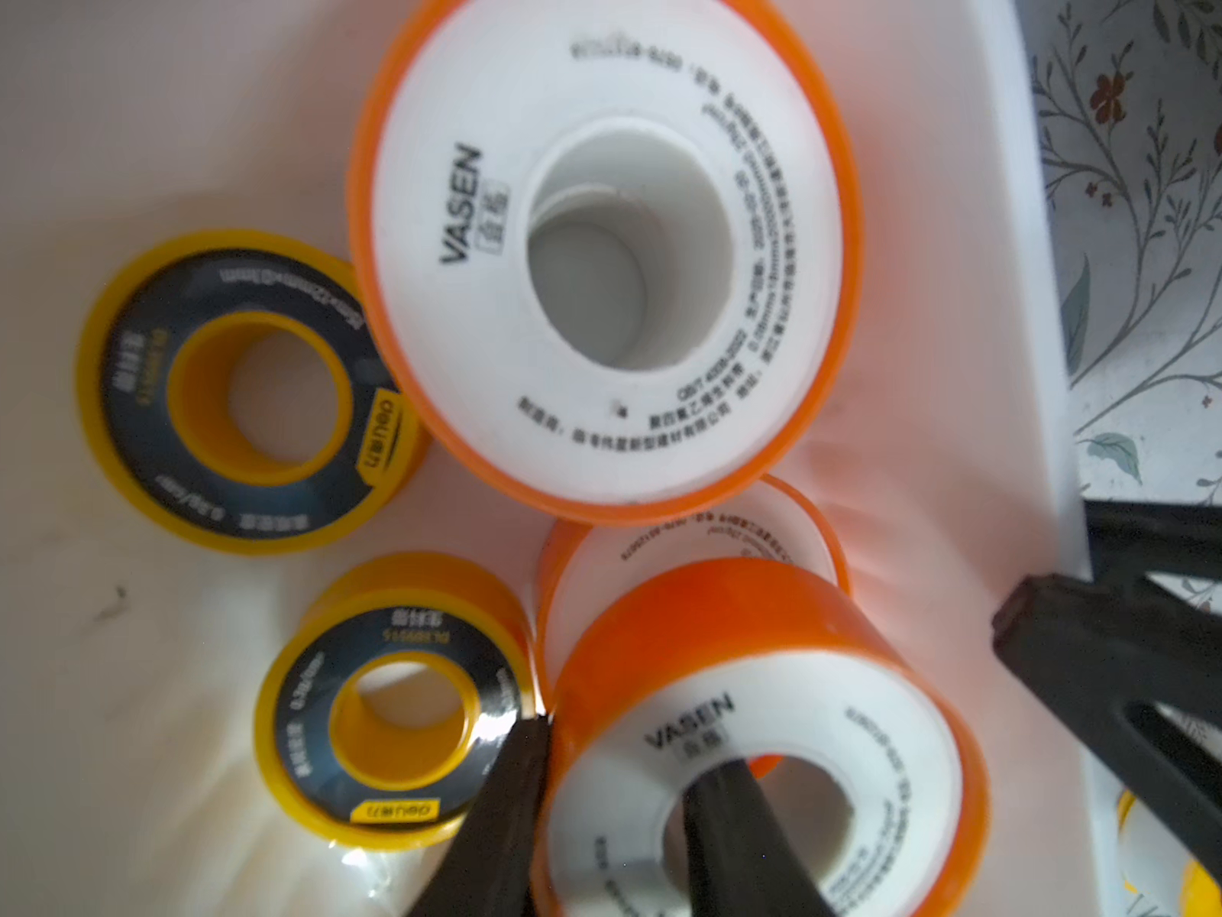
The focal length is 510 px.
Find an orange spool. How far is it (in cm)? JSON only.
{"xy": [440, 231], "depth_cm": 6.0}
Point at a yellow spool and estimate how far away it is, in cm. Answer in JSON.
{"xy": [379, 785], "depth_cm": 10.4}
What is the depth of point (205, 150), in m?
0.09
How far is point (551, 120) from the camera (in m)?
0.06
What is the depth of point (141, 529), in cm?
9.9
